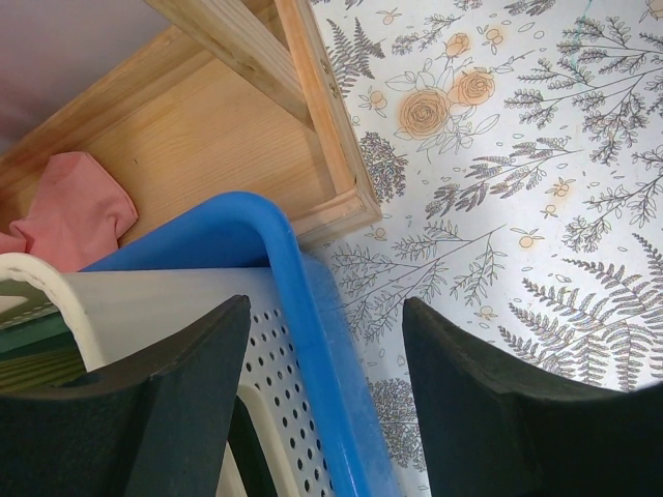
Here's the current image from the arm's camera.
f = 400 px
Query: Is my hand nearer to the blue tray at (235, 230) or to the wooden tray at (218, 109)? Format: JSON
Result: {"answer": "blue tray"}
